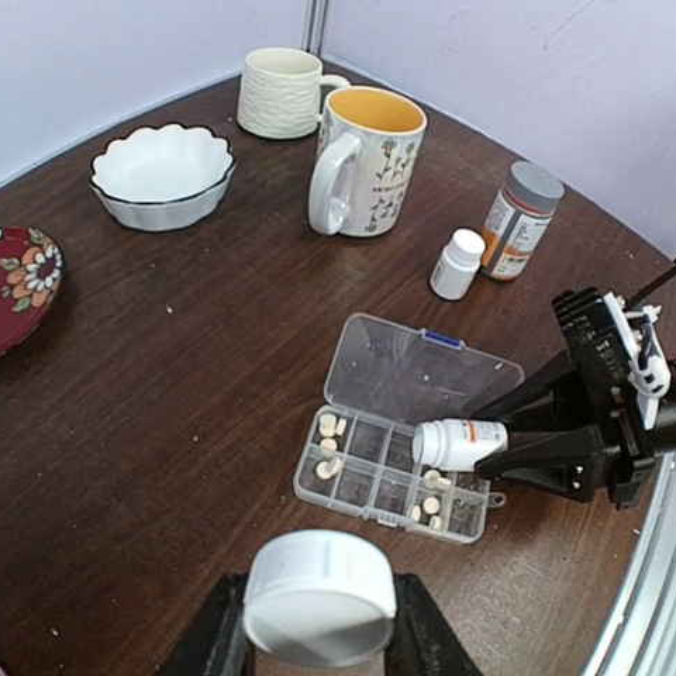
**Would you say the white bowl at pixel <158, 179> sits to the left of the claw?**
yes

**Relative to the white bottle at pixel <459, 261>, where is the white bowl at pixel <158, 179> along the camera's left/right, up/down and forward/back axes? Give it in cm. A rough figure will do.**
left 28cm; up 10cm; forward 7cm

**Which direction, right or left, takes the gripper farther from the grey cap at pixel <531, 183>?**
left

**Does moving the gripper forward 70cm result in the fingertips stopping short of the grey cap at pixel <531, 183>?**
no

